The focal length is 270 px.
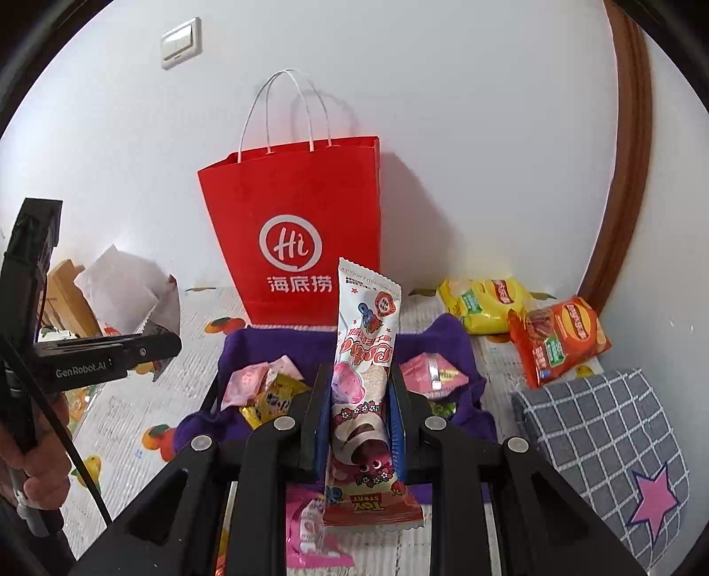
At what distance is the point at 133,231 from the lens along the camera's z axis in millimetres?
468

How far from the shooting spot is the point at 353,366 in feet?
0.34

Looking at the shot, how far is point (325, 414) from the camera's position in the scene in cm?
8.5

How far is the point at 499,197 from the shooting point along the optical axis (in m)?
0.40

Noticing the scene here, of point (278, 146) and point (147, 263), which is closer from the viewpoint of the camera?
point (278, 146)

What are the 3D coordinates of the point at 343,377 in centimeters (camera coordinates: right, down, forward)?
(-0.7, 2.9, 10.2)

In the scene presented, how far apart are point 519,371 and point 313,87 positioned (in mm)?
515

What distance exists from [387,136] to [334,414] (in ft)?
1.28

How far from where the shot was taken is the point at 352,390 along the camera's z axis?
99mm

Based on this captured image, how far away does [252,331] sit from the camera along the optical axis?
0.39m

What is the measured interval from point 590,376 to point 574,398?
2.41 inches

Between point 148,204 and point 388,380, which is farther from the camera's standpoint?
point 148,204

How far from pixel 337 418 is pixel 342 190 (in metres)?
0.26

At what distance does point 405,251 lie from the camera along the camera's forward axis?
475mm

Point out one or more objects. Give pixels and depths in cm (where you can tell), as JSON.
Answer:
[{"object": "grey checked cloth", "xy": [607, 434]}, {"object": "orange chip bag", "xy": [559, 337], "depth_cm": 31.9}, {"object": "yellow chip bag", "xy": [485, 304], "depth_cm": 39.3}]

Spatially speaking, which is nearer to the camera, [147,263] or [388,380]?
[388,380]

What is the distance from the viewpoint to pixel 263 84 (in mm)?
299

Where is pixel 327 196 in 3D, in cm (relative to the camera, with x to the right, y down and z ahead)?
(-3.9, -12.1, 29.9)
